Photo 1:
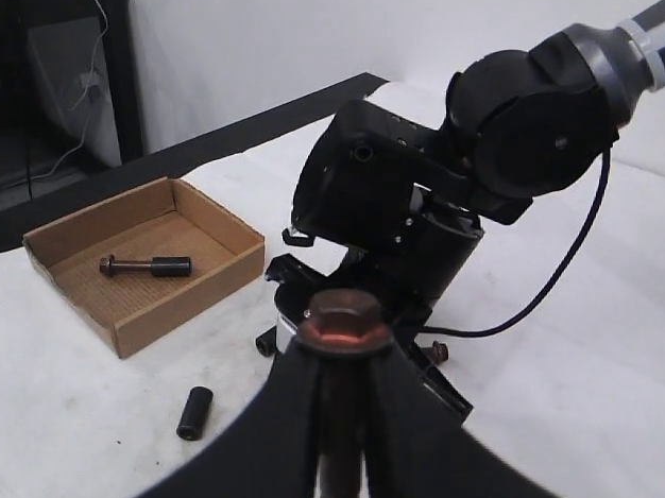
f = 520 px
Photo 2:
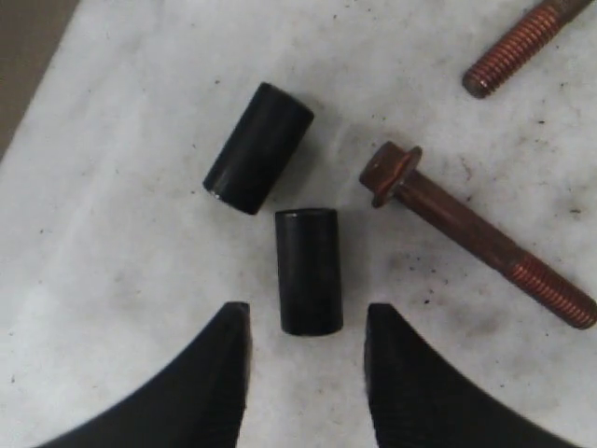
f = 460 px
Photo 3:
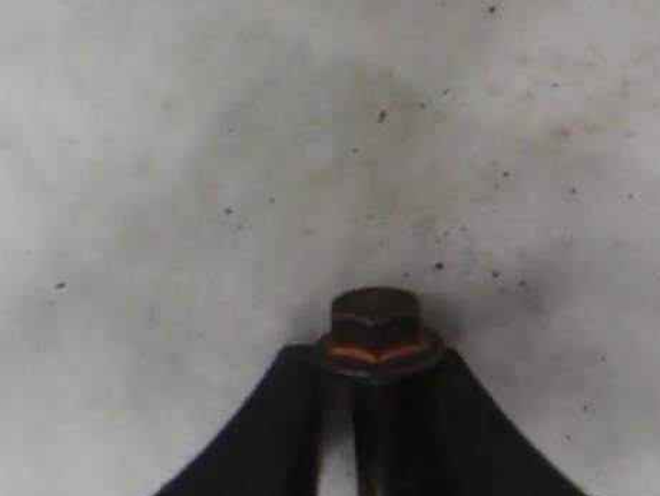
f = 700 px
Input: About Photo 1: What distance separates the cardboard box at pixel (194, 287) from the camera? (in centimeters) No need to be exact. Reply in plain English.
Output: 44 cm from the camera.
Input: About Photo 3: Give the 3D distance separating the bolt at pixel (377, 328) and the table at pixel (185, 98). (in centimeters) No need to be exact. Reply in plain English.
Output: Best guess: 5 cm.
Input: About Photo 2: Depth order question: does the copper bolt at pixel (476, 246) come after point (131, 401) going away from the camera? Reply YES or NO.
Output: YES
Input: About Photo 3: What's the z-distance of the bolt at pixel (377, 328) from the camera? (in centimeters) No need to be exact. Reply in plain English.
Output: The depth is 11 cm.
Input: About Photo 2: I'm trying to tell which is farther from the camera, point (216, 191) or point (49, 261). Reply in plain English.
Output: My answer is point (49, 261).
